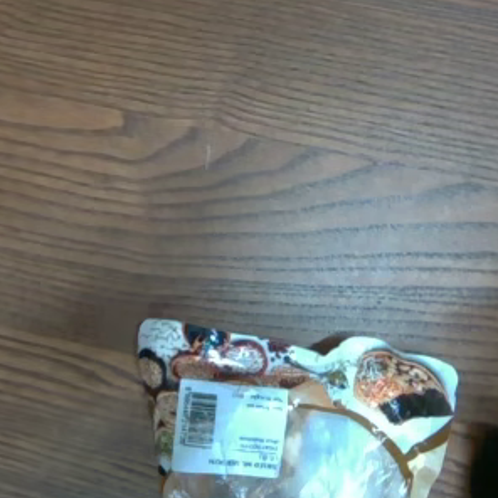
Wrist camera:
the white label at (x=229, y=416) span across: 2 inches
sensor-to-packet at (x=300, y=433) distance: 10 inches
